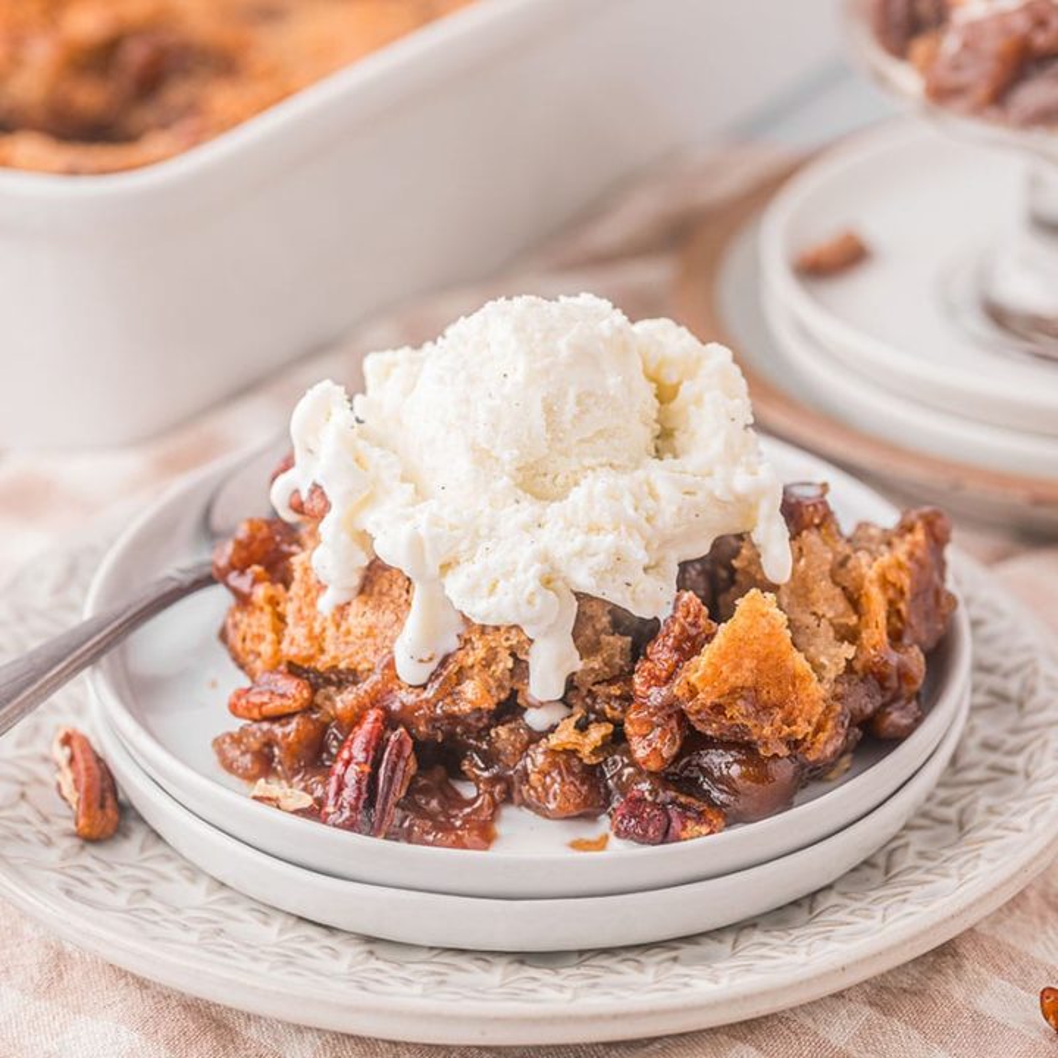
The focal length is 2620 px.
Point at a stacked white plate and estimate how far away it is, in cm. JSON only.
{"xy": [529, 847], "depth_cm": 46.4}
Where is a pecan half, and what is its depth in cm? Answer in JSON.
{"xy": [660, 682], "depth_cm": 46.8}
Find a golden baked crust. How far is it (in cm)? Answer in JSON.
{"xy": [757, 685], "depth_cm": 46.2}
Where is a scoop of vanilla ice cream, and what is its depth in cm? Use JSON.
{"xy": [532, 472], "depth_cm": 49.1}
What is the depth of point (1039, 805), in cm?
48.6
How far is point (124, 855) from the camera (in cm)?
48.3
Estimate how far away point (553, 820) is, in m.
0.471
